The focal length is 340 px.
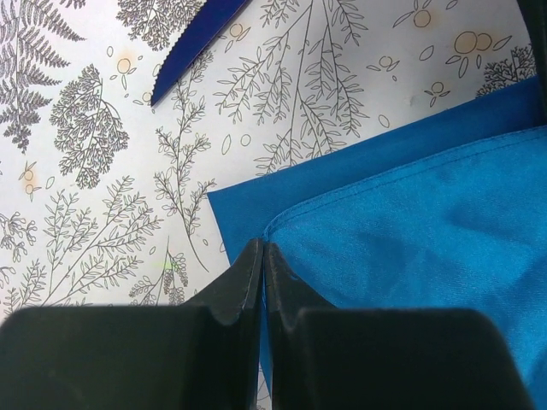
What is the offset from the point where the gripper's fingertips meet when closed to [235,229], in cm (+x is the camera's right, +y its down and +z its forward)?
(-1.5, -0.7, 3.1)

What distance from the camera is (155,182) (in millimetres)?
196

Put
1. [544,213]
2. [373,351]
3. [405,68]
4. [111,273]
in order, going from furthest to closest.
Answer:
1. [111,273]
2. [405,68]
3. [544,213]
4. [373,351]

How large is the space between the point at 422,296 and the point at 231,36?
17.0 centimetres

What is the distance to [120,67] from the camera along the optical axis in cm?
20.1

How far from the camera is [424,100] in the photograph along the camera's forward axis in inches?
6.49

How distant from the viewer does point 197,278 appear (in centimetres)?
19.0

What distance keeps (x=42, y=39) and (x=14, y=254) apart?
141 millimetres

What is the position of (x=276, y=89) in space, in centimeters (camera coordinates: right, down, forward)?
(0.5, -6.4, 18.1)

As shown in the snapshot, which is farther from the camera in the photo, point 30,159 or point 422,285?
point 30,159

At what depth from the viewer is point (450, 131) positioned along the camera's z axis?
0.509 ft

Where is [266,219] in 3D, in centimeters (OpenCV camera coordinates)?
(0.0, 0.6, 17.8)

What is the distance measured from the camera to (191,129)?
0.627 feet

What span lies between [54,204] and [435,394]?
237 millimetres

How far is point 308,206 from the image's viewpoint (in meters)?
0.171

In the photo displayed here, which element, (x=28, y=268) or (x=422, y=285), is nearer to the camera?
(x=422, y=285)

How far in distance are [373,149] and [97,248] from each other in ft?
0.559

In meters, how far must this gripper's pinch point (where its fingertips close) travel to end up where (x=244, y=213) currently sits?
0.035

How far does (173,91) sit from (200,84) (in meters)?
0.017

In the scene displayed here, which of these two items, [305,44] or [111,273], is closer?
[305,44]

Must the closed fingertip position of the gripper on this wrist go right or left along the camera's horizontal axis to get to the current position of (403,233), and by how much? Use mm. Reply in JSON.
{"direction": "right", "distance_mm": 67}

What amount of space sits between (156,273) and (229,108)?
10.4cm

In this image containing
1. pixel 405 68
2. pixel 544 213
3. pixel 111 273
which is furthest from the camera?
pixel 111 273

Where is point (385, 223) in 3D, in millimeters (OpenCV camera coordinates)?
(57, 7, 162)

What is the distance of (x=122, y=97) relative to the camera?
20.1 cm

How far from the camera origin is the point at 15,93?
218 mm

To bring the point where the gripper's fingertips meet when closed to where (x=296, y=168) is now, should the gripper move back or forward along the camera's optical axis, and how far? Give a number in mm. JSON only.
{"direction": "forward", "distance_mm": 23}
